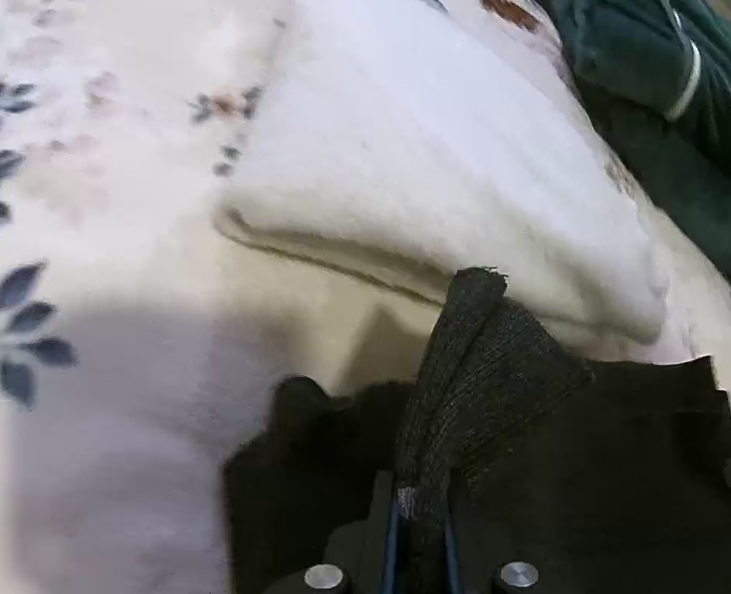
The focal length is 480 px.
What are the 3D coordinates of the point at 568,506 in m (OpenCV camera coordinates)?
(0.089, 0.091, 0.180)

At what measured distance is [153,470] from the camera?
142mm

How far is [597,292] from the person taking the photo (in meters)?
0.23

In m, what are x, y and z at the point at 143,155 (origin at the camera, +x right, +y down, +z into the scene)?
(-0.102, -0.067, 0.194)

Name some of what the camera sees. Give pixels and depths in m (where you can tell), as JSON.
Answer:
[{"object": "floral blanket", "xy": [22, 157]}, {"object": "black garment", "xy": [597, 474]}, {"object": "folded white garment", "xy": [433, 164], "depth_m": 0.196}]

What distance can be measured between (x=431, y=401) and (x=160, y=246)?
12.8 centimetres

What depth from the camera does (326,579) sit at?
0.236ft

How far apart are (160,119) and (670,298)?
1.434 feet

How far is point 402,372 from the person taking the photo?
0.692ft

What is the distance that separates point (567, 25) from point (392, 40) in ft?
1.54

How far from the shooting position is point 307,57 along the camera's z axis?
20.4cm

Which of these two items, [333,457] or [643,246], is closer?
[333,457]

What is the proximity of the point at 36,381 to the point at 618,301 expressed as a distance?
27.0cm

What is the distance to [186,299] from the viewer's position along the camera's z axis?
0.18 metres

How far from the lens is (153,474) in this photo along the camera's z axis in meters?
0.14

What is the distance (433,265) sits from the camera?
19.5 cm

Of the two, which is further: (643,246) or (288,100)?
(643,246)

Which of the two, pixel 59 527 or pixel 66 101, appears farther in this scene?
pixel 66 101
